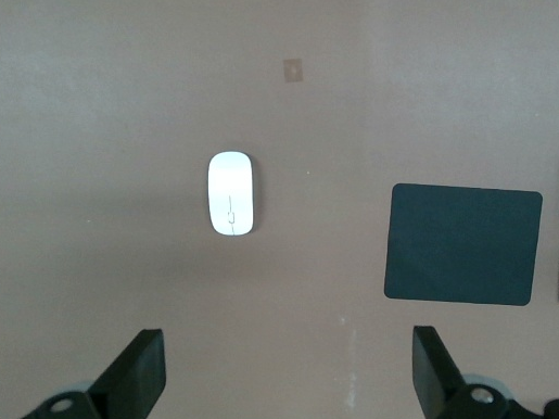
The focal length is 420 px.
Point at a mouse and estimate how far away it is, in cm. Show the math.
Location: (230, 174)
Edge pixels: (231, 151), (231, 235)
Size in the image = 235 - 151 = 84 px
Real size ≈ 11.3 cm
Depth = focal length * real size / size in the image = 420 * 11.3 / 84 = 56.5 cm
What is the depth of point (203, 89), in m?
0.551
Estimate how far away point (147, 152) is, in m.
0.562
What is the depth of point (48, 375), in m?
0.602
